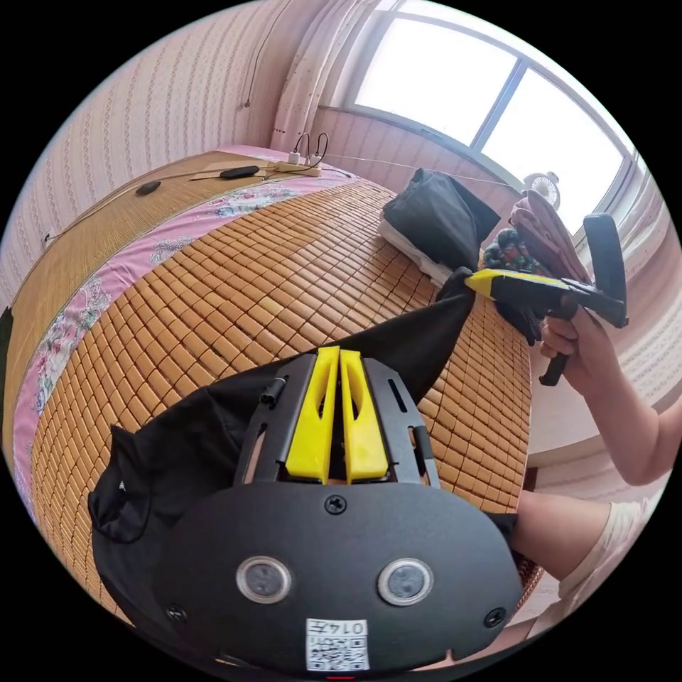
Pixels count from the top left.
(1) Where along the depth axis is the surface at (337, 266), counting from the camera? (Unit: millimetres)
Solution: approximately 384mm
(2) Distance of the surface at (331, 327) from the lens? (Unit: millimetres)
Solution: approximately 308mm
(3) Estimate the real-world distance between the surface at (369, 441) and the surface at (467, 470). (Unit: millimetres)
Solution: approximately 302mm
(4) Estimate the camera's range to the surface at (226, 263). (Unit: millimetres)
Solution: approximately 316mm
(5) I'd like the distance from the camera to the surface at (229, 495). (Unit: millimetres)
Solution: approximately 44mm
